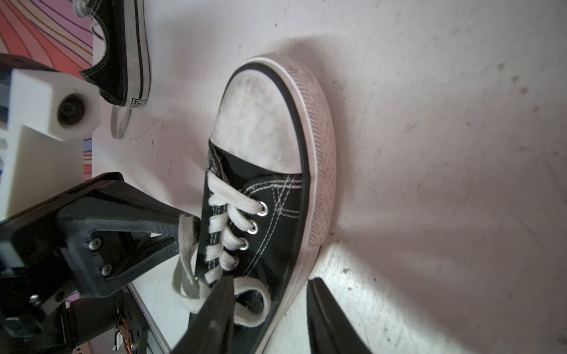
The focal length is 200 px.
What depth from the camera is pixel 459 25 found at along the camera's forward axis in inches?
3.20

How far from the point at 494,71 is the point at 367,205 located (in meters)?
0.070

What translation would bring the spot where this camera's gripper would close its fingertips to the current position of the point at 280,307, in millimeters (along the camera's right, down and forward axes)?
(3, 22, 22)

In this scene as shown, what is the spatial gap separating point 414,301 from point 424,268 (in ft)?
0.057

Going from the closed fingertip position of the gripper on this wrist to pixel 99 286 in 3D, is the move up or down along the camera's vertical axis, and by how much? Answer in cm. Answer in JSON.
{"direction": "down", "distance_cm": 2.7}

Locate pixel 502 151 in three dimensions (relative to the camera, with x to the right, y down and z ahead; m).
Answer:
(0.088, -0.009, 0.076)

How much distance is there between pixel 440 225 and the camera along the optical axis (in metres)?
0.090

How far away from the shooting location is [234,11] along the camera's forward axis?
15.6 cm

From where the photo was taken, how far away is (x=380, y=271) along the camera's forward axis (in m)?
0.106

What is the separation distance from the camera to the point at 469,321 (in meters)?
0.086

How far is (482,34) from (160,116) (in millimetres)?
281

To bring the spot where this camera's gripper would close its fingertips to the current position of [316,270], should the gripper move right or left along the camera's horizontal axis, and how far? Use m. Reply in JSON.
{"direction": "right", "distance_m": 0.027}

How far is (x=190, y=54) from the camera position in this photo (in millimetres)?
199

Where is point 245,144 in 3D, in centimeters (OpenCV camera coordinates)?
(-1.5, -1.7, 10.8)

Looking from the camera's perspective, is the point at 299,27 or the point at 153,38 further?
the point at 153,38

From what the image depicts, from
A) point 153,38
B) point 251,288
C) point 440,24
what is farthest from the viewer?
point 153,38

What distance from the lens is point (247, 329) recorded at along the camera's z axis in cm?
12.5

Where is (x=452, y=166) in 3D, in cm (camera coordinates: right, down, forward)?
(7.7, -0.4, 8.5)

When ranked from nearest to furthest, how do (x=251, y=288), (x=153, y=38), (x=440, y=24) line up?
(x=440, y=24), (x=251, y=288), (x=153, y=38)

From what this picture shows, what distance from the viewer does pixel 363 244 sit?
11.1 cm

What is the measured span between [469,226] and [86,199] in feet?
0.730

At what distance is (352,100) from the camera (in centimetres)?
10.7

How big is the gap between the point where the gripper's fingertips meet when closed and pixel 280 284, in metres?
0.018

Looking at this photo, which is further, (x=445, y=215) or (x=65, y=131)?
(x=65, y=131)

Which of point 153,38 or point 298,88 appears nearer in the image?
point 298,88

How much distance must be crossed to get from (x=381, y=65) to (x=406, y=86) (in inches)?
0.63
